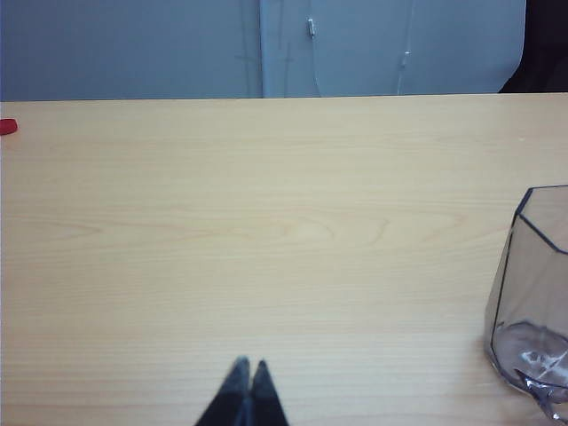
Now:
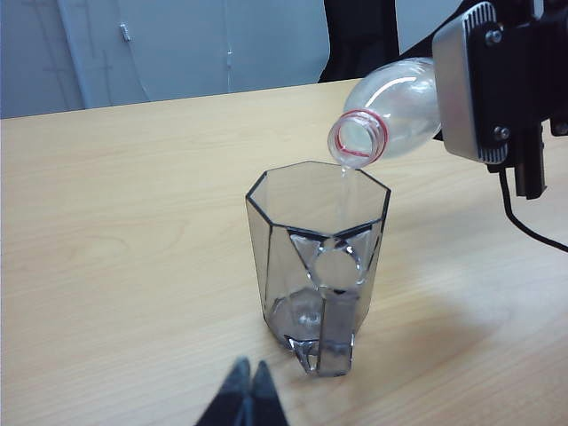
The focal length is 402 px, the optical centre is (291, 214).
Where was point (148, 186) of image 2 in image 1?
[348, 179]
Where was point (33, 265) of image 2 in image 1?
[253, 234]
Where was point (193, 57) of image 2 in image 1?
[368, 55]
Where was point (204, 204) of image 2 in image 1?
[404, 206]
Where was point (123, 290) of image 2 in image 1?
[332, 275]
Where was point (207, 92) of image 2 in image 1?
[374, 91]
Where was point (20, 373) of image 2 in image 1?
[248, 329]
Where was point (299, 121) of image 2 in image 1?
[504, 133]
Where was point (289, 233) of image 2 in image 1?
out of view
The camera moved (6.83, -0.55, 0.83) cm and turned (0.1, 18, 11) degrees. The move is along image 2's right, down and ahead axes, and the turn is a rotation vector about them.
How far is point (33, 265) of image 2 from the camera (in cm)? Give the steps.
Match in image 1: (253, 234)
Lens distortion: small
Without the rotation = (253, 234) rotated by (-0.1, -18, -11) degrees = (123, 257)
Shift in x = 123 - 33 = 90 px
Pixels from centre = 123 - 291 = -168 px
Depth = (focal length * move right - pixels from centre * move ahead) / shift = (402 * 6.83 - (-168) * 0.83) / 90 = (2745.66 - (-139.44)) / 90 = 2885.1 / 90 = 32.1 cm
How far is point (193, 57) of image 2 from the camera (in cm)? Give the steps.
Match in image 1: (368, 55)
Lens distortion: small
Without the rotation = (368, 55) rotated by (-0.1, -18, -11) degrees = (209, 56)
Shift in x = 209 - 193 = 16 px
Pixels from centre = 209 - 291 = -82 px
Depth = (focal length * move right - pixels from centre * move ahead) / shift = (402 * 6.83 - (-82) * 0.83) / 16 = (2745.66 - (-68.06)) / 16 = 2813.72 / 16 = 175.9 cm
